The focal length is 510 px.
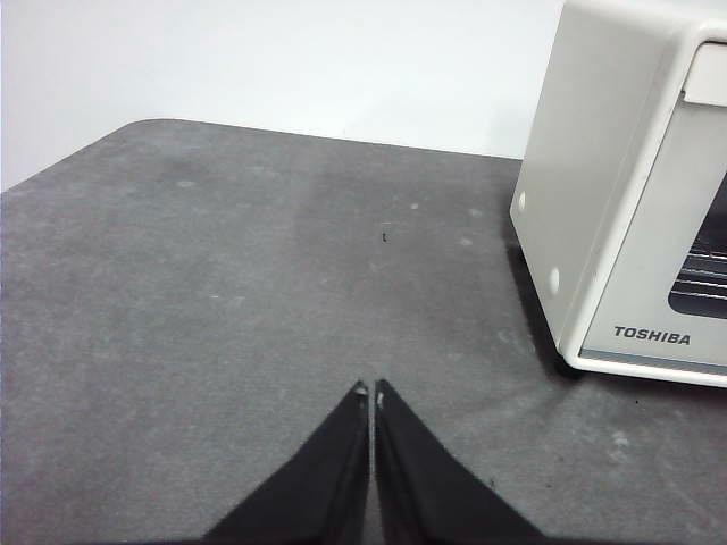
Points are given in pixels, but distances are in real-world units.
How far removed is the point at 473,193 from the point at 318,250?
22.7 centimetres

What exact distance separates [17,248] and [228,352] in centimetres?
21.6

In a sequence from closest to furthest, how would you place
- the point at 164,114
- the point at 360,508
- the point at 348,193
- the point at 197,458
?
the point at 360,508, the point at 197,458, the point at 348,193, the point at 164,114

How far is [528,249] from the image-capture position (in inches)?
15.36

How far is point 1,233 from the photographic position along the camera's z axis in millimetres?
419

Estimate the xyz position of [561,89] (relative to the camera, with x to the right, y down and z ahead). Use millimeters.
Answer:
(128, -125, 351)

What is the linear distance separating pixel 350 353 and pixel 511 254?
0.676ft

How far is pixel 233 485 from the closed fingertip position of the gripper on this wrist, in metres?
0.151

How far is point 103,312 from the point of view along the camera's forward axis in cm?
34.2

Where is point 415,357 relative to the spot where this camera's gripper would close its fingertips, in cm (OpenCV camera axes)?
(2.7, 2.5, 20.8)

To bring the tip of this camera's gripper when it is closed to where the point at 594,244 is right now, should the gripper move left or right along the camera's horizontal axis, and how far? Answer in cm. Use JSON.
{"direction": "right", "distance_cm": 11.3}

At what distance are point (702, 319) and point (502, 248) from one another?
20.6 cm

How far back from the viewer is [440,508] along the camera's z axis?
0.233 ft

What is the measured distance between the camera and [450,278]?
1.376ft

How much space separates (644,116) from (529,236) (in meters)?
0.172

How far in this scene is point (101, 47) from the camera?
0.666m

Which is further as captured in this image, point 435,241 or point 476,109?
point 476,109

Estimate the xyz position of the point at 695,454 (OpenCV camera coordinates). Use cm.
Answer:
(17.6, 9.9, 28.1)

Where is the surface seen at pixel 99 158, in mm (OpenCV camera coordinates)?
(-304, -128, 578)

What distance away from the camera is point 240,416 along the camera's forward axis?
0.905ft

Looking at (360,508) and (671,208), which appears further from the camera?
(671,208)

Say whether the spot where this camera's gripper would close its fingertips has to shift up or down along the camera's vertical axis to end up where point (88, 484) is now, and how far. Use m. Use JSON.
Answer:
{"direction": "down", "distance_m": 0.066}

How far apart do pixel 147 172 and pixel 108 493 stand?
1.324 feet

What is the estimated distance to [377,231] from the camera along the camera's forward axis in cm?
48.1

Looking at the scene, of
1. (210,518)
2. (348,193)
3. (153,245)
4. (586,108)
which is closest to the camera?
(210,518)

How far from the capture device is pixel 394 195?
55.9 centimetres

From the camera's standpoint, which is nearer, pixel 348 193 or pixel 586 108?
pixel 586 108
